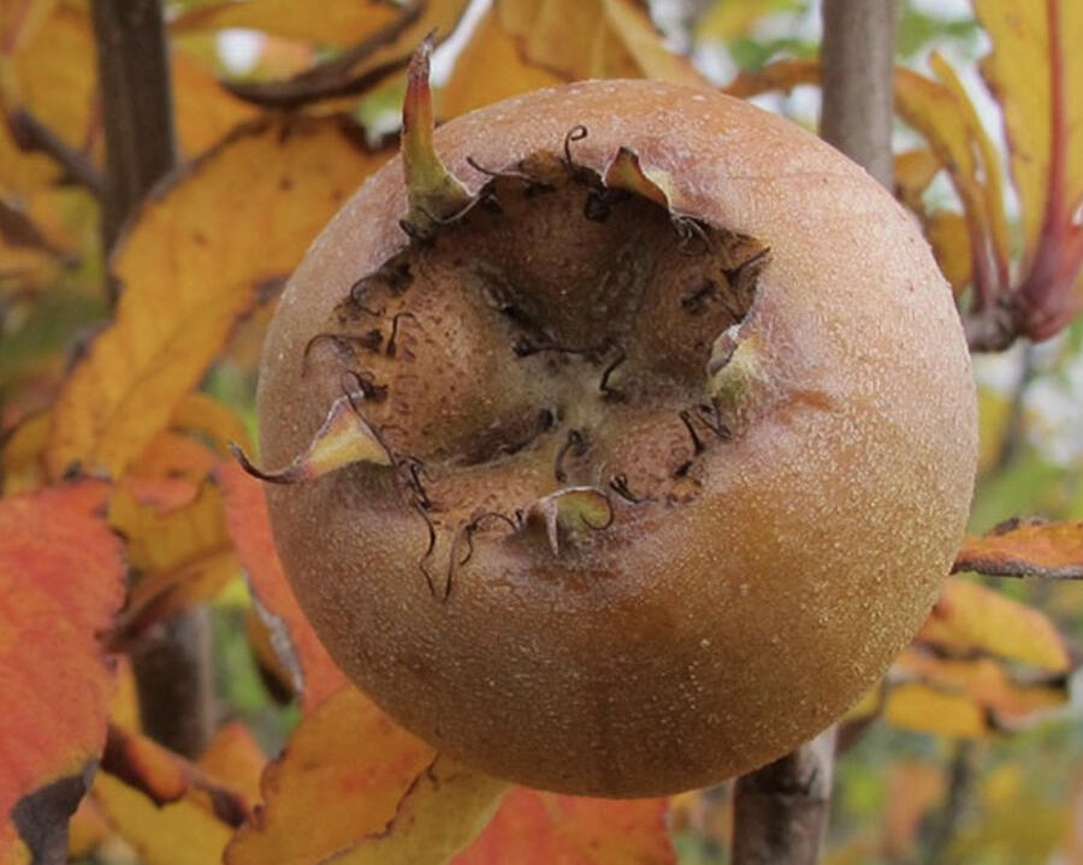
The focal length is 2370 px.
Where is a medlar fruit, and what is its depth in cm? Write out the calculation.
Position in the image: (619, 436)
Opposite edges: (306, 261), (925, 610)
Size in the image = sqrt((925 - 306)**2 + (610 - 261)**2) = 711 px
Real size ~ 3.8 cm
Depth = focal length * real size / size in the image = 2370 * 3.8 / 711 = 12.7 cm
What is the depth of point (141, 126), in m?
0.206
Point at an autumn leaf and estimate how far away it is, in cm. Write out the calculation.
Position in the image: (200, 278)
Opposite edges: (51, 473), (332, 117)
Size in the image = sqrt((332 - 51)**2 + (473 - 117)**2) = 454 px
Real size ~ 3.7 cm
Depth = focal length * real size / size in the image = 2370 * 3.7 / 454 = 19.3 cm
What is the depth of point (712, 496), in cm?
12.1
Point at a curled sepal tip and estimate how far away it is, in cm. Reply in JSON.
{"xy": [424, 155], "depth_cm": 12.7}
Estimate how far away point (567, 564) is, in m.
0.124
